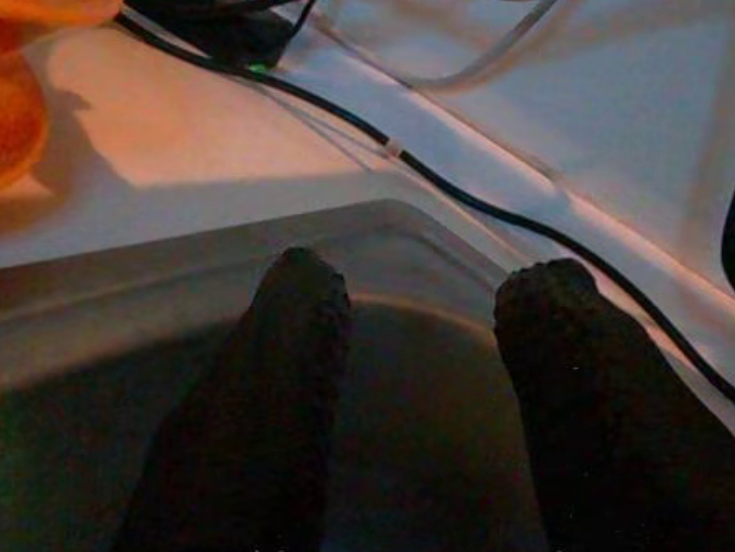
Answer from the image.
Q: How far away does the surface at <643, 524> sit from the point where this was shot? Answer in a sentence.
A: Its depth is about 6.3cm.
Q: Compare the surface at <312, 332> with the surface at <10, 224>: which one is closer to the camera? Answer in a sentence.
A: It's the surface at <312, 332>.
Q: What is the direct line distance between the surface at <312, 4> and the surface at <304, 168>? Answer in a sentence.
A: That's roughly 11.4cm.
